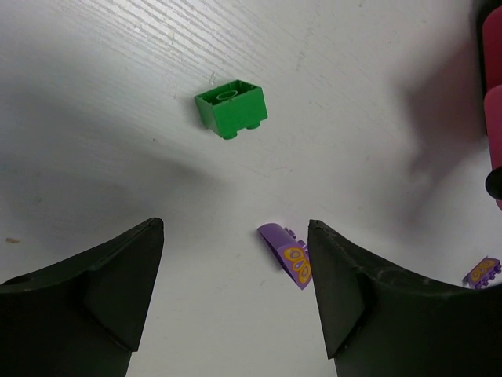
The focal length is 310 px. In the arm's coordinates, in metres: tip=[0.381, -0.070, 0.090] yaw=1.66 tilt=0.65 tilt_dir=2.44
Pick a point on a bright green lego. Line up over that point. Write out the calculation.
Bright green lego: at (232, 107)
Going straight down, the gripper lands at: (184, 174)
Error right in the image: about 0.020 m
Error up in the image: about 0.047 m
Image right, in the arm's axes = (cos(yaw), sin(yaw)) = (cos(1.66), sin(1.66)) = (-0.089, 0.996)
Image up, in the arm's axes = (-sin(yaw), cos(yaw)) = (-0.996, -0.089)
Move = error right * image right + error up * image up = 0.020 * (-0.089, 0.996) + 0.047 * (-0.996, -0.089) = (-0.049, 0.016) m
Target = tip + move = (0.381, -0.070) + (-0.049, 0.016) = (0.332, -0.054) m
Length of the move = sqrt((-0.049)^2 + 0.016^2) = 0.052 m
Already lined up (within 0.02 m)? 0.052 >= 0.02, so no
